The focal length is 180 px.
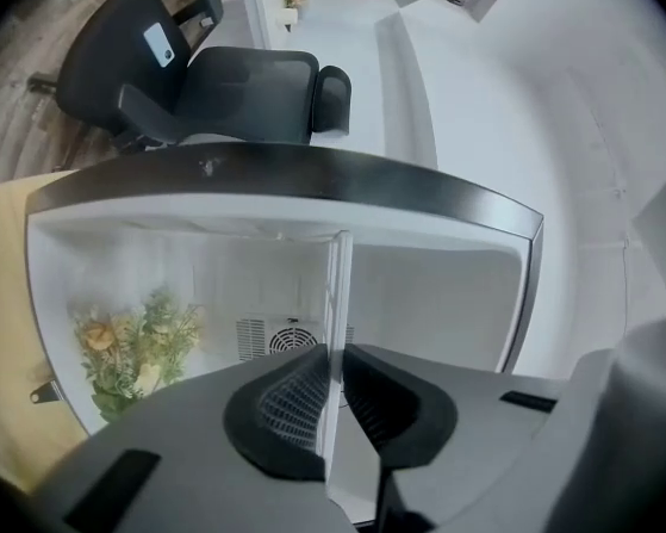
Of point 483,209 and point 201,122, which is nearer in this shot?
point 483,209

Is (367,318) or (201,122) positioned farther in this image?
(201,122)

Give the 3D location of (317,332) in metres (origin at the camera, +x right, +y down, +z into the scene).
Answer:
(-0.024, 0.100, 0.267)

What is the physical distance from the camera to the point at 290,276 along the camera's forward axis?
10.06 inches

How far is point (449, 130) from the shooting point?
537 millimetres

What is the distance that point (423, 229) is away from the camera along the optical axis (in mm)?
85

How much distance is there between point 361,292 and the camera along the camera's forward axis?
275 mm

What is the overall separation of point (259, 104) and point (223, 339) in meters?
0.717

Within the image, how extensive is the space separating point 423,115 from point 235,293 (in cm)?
93.3

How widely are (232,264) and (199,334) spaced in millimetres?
144

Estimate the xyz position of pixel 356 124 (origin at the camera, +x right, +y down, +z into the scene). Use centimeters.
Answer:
(9.6, -60.0, 62.9)

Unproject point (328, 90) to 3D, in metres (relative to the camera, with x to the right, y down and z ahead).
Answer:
(-0.028, -0.703, 0.535)

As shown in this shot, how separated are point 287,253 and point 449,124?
842 mm

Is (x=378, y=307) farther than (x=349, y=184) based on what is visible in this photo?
Yes

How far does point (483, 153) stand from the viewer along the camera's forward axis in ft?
1.821

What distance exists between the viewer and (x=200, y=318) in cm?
25.5

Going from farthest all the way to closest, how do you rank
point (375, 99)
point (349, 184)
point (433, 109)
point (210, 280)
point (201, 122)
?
point (375, 99), point (433, 109), point (201, 122), point (210, 280), point (349, 184)

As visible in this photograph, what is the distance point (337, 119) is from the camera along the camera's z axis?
1.846 feet

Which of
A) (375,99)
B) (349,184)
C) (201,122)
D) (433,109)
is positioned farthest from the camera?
(375,99)

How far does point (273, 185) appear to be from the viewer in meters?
0.057

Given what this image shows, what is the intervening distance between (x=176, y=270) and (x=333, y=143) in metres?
0.670

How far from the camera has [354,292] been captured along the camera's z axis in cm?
27.4

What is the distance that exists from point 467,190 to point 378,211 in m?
0.044
